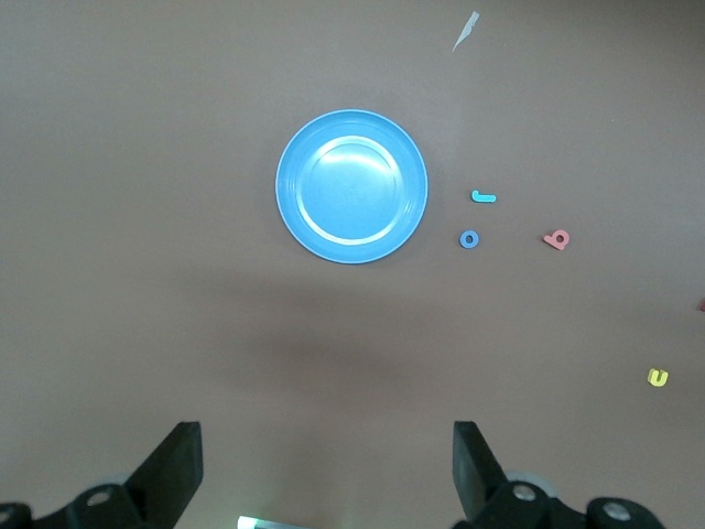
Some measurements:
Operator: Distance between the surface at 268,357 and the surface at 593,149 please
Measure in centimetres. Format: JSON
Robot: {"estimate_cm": 53.5}
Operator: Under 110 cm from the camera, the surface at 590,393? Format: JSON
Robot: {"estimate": true}
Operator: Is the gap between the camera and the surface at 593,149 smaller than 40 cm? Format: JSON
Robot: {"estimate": false}
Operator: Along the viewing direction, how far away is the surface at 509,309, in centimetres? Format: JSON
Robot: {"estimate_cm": 61.0}
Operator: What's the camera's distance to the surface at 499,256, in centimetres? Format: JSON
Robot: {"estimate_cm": 59.6}
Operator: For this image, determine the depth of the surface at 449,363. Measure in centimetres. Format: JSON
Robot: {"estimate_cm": 62.3}
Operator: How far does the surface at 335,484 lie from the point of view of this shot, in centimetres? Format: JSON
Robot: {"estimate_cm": 65.5}
